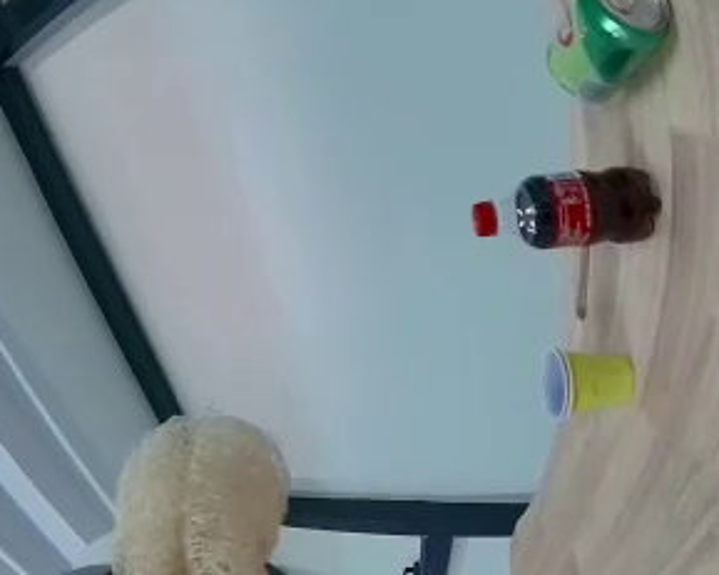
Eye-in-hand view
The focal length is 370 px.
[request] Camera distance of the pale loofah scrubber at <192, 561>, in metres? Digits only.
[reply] 0.066
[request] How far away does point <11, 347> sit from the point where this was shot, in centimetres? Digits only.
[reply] 64.6
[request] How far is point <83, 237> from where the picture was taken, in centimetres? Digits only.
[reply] 84.4
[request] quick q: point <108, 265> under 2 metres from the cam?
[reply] yes
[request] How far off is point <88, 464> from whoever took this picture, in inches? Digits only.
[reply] 32.4
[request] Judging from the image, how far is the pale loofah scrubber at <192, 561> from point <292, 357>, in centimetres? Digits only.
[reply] 96.0
